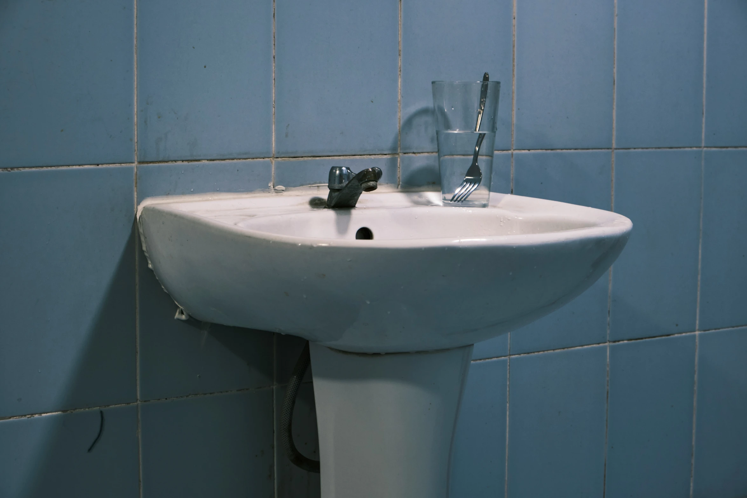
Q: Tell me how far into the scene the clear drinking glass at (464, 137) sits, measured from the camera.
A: Around 4 feet
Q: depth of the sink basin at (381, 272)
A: Around 3 feet
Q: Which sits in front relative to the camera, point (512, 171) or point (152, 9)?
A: Point (152, 9)
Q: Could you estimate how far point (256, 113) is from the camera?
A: Around 4 feet
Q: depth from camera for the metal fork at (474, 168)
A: Around 4 feet
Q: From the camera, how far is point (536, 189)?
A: Around 5 feet
